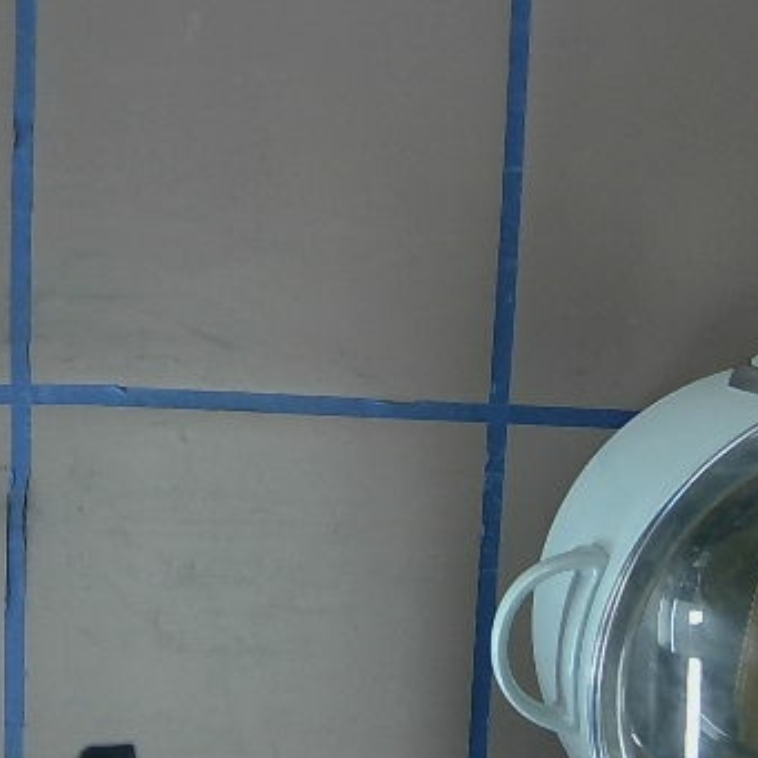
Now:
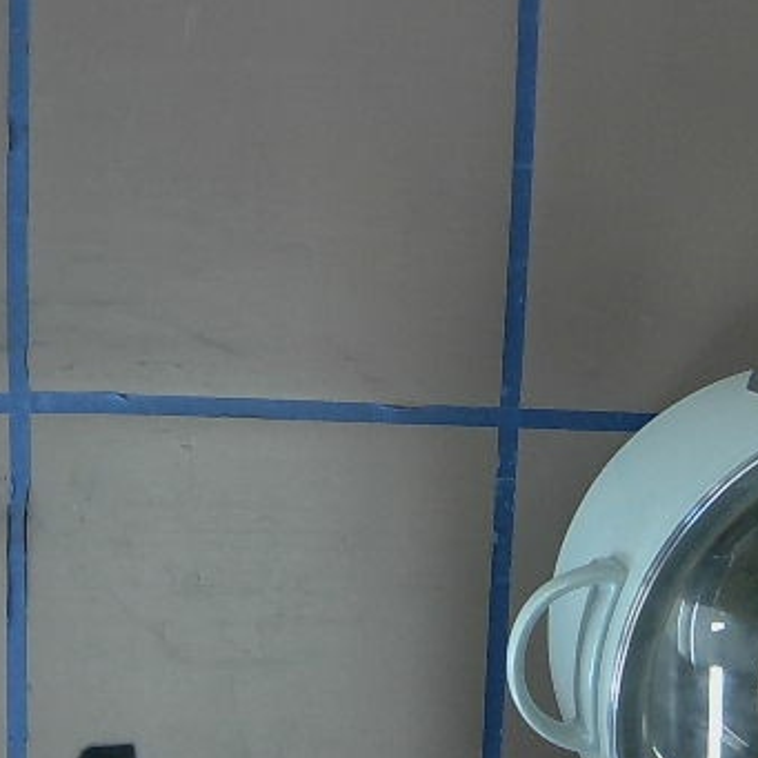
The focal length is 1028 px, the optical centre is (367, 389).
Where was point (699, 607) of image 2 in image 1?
[678, 598]
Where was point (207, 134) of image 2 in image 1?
[207, 135]
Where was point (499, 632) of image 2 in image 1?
[485, 621]
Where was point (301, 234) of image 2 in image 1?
[297, 233]
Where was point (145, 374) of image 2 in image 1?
[144, 368]
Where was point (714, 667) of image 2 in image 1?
[693, 658]
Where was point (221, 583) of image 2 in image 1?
[215, 573]
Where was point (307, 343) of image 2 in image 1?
[302, 339]
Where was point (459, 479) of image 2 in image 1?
[448, 473]
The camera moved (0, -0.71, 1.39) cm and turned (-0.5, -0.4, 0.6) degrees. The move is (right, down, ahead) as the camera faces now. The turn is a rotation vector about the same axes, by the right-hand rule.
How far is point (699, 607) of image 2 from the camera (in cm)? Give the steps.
In image 1: (678, 598)
Lens distortion: small
Without the rotation = (678, 598) rotated by (0.5, 0.4, -0.6) degrees = (687, 586)
Shift in y = 586 - 607 = -21 px
Pixels from centre = 586 - 389 = 197 px
Depth = (focal length * move down - pixels from centre * move ahead) / shift = (1028 * (-0.71) - 197 * 1.39) / (-21) = (-729.88 - 273.83) / (-21) = -1003.71 / (-21) = 47.8 cm
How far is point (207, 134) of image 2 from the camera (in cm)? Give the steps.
In image 1: (207, 135)
Lens distortion: small
Without the rotation = (207, 135) rotated by (0.5, 0.4, -0.6) degrees = (211, 127)
Shift in y = 127 - 134 = -7 px, too small to triangulate
Depth by eye ~ 49.1 cm
